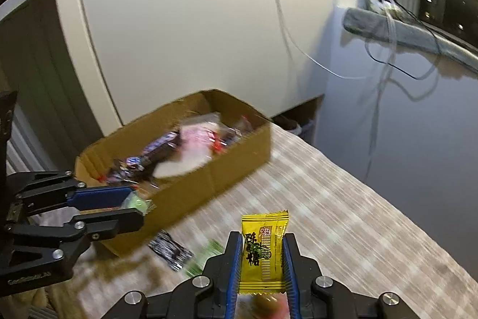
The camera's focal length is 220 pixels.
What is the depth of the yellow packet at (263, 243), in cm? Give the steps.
Physical size ≈ 4.5 cm
Edge pixels: (261, 293), (265, 213)
Size in the image = √((265 - 261)² + (293 - 213)²) = 80 px
Distance = focal length · physical size / size in the image = 220 · 4.5 / 80 = 12.4 cm
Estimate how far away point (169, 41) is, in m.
0.32
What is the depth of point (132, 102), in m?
0.35
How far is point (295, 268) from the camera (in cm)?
8.9
